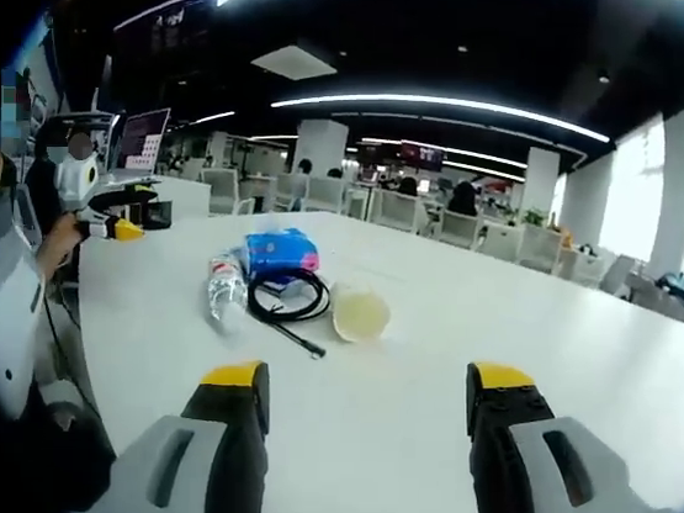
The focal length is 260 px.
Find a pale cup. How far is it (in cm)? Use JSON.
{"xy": [360, 315], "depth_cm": 32.8}
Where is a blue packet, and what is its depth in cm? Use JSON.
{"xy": [280, 252], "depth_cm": 45.8}
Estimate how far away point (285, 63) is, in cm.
289.6
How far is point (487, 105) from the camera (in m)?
3.29
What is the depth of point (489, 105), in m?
3.27
